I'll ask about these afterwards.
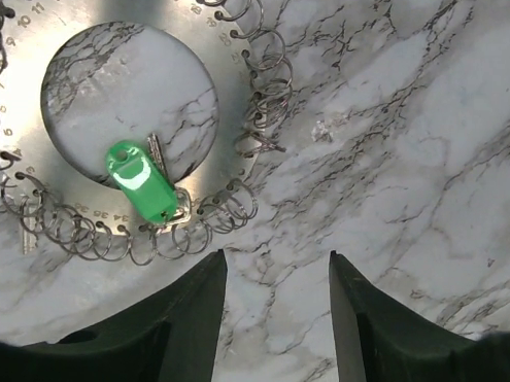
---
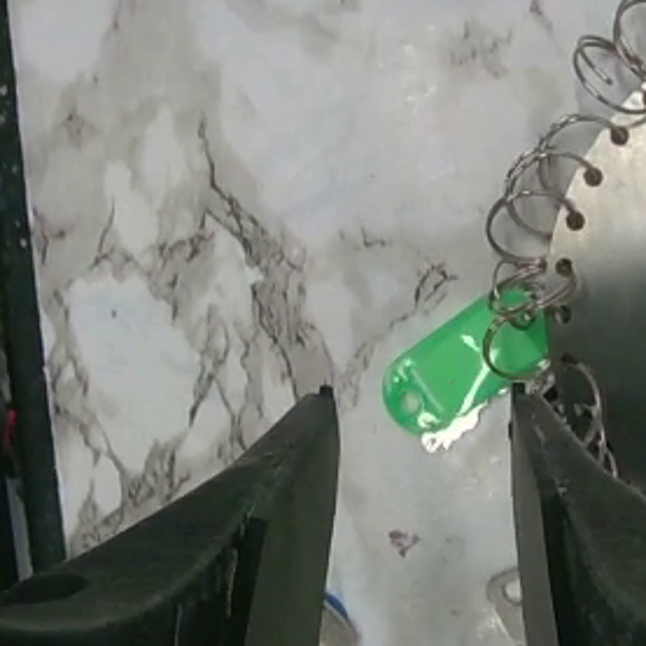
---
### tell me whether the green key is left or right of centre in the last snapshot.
Right

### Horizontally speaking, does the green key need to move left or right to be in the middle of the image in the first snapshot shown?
Right

